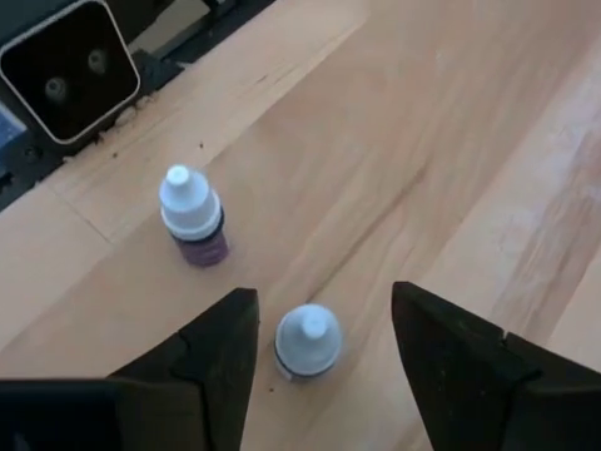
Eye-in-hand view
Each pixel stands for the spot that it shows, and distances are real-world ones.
[INFO] est. distance the point at column 9, row 73 to the point at column 199, row 99: 7.3 cm.
[INFO] camera-to-point at column 515, row 69 distance: 19.8 cm.
[INFO] closer to viewer the point at column 199, row 99 vs the point at column 306, row 261: The point at column 306, row 261.
[INFO] farther item, the point at column 9, row 73 vs the point at column 520, row 317: The point at column 520, row 317.
